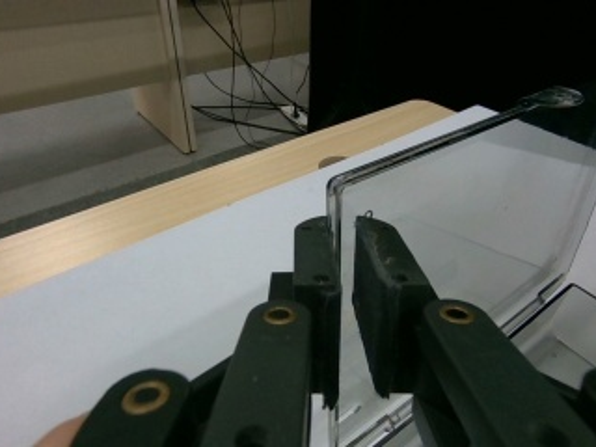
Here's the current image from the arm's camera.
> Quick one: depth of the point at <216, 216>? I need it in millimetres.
354 mm.
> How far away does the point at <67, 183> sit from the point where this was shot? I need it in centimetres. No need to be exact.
162 cm.
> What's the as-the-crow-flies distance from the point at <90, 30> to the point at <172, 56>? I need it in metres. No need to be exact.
0.28 m.
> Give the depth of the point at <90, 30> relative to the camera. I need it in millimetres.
1345 mm.
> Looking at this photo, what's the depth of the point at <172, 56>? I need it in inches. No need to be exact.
60 in.
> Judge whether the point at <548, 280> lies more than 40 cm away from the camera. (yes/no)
No.
